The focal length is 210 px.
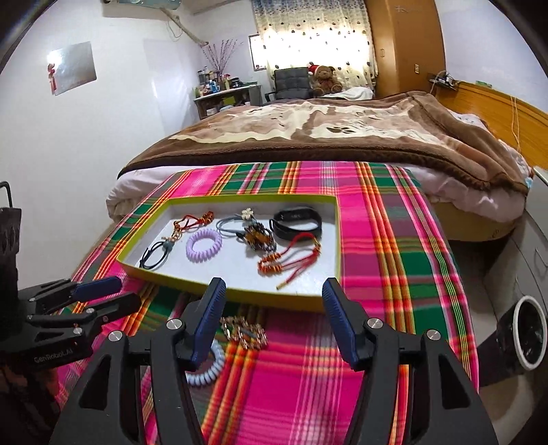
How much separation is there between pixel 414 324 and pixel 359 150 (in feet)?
1.53

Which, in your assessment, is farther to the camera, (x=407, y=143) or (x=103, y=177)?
(x=103, y=177)

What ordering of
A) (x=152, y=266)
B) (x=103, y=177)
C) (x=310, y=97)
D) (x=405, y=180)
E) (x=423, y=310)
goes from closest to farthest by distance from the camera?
(x=423, y=310)
(x=152, y=266)
(x=405, y=180)
(x=103, y=177)
(x=310, y=97)

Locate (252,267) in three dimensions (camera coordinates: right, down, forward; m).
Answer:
(-0.022, 0.042, 0.233)

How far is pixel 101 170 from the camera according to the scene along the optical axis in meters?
1.10

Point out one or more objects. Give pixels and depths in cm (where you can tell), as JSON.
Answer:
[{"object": "green-rimmed tray", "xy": [236, 294], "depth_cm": 18.3}, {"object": "pale coil hair tie", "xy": [209, 371]}, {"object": "plaid cloth", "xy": [394, 246], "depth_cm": 22.2}, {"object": "gold chain bracelet", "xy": [244, 331]}]

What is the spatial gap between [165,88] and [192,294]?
2.26 m

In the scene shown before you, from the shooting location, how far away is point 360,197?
0.997 feet

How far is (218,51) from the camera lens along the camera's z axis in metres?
1.94

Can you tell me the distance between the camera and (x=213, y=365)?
0.15 m

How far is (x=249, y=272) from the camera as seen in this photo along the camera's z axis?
0.23 meters

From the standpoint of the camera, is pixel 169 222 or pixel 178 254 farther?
pixel 169 222

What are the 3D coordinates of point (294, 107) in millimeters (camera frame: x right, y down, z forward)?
(155, -857, 1300)

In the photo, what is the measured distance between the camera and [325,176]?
14.59 inches

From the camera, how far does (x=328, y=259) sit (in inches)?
8.88

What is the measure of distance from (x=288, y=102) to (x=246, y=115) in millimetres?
515

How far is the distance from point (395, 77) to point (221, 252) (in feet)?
6.90

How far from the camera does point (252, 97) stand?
2.10 metres
